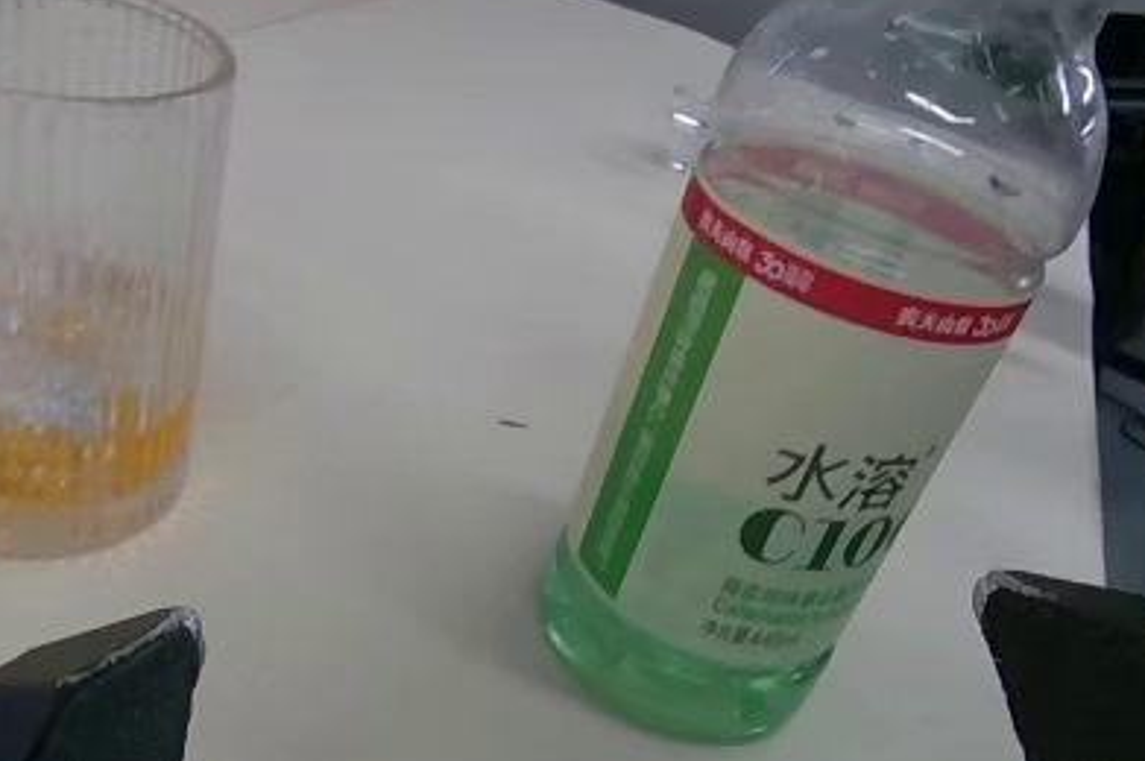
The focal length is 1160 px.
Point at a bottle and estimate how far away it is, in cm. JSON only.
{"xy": [891, 180], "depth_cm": 18.1}
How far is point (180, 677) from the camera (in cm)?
9.6
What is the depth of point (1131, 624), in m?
0.080
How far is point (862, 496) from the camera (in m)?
0.205
